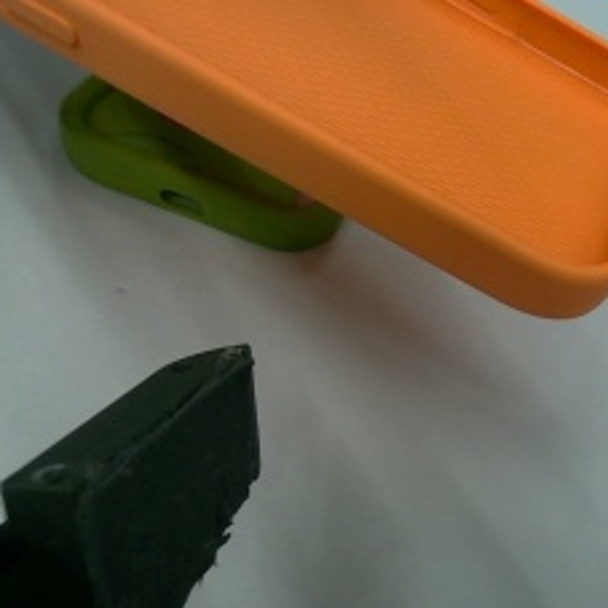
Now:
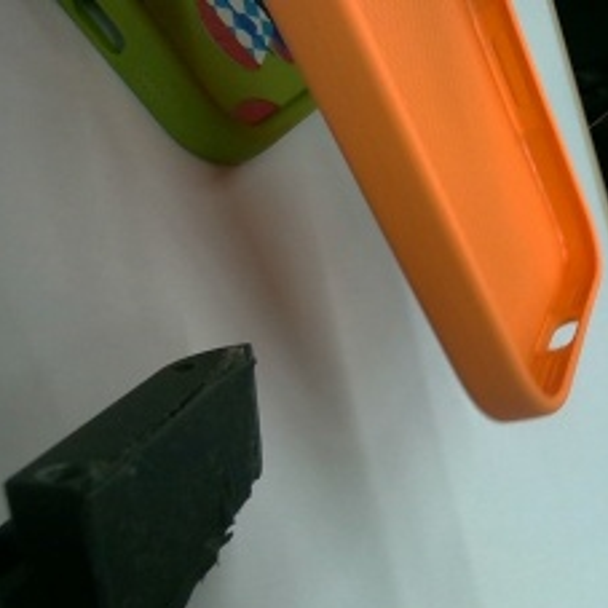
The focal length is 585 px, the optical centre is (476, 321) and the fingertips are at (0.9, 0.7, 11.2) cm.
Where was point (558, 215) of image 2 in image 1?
[600, 80]
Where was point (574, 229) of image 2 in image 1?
out of view
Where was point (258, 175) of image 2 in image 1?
[349, 239]
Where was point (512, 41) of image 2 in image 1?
out of view
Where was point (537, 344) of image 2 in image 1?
out of view
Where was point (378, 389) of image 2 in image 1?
[548, 358]
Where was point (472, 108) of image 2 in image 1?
[435, 56]
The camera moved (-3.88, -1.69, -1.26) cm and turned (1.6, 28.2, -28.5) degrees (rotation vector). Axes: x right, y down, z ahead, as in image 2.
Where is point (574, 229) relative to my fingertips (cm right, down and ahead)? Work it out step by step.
Same point in image 1: out of view, so can't triangulate
Depth by eye ≈ 14.9 cm
Right of the camera = (x - centre x) * depth / focal length = (574 - 476) * 14.9 / 585 = 2.5 cm
Down from the camera = (y - centre y) * depth / focal length = (229 - 321) * 14.9 / 585 = -2.3 cm
Offset = (right, down, depth) - fingertips = (2.5, -2.3, 14.9) - (0.9, 0.7, 11.2) = (1.6, -3.0, 3.7) cm
Between the fingers? no
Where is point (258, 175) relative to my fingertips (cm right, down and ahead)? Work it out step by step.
Same point in image 1: (349, 239)
Lens distortion: small
With the camera's turn undone = (349, 239) rotated by (-1.6, -28.2, 28.5) degrees = (68, 92)
Parallax in x = 68 - 258 = -190 px
Pixels from centre = 68 - 476 = -408 px
Depth = (focal length * move right - pixels from centre * move ahead) / parallax = (585 * (-3.88) - (-408) * (-1.26)) / (-190) = (-2269.8 - 514.08) / (-190) = -2783.88 / (-190) = 14.7 cm
Right of the camera = (x - centre x) * depth / focal length = (258 - 476) * 14.7 / 585 = -5.5 cm
Down from the camera = (y - centre y) * depth / focal length = (175 - 321) * 14.7 / 585 = -3.7 cm
Offset = (right, down, depth) - fingertips = (-5.5, -3.7, 14.7) - (0.9, 0.7, 11.2) = (-6.4, -4.4, 3.5) cm
Between the fingers? no
